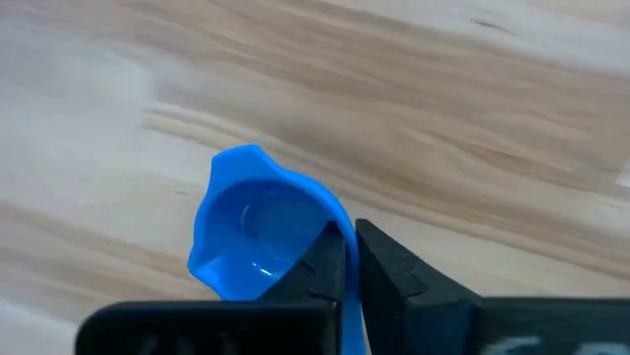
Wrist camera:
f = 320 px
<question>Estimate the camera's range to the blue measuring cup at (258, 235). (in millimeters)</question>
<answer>120</answer>
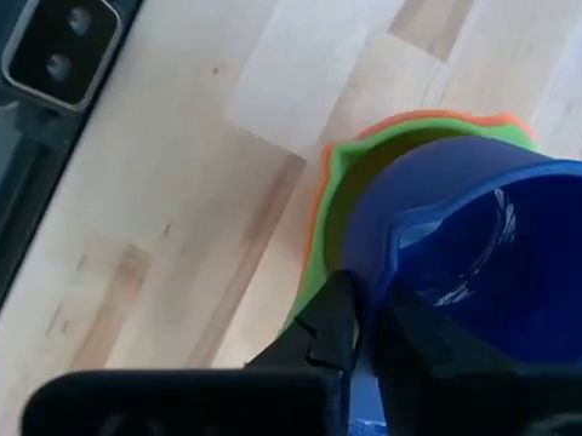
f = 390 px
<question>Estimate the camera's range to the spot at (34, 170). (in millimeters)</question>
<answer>180</answer>
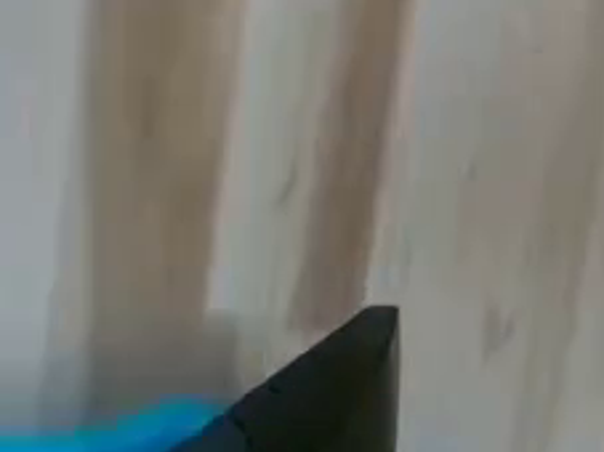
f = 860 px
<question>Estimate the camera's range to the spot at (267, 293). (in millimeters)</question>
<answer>249</answer>
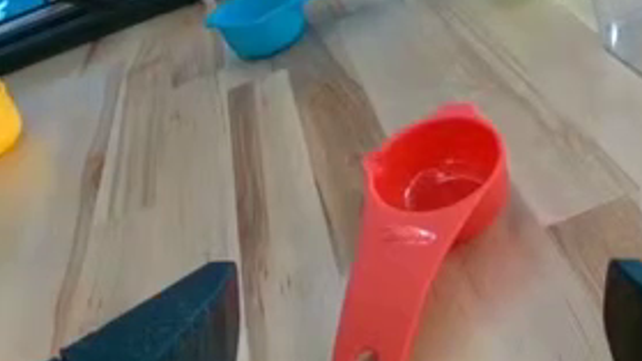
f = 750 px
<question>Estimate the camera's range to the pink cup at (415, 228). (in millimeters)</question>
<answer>292</answer>
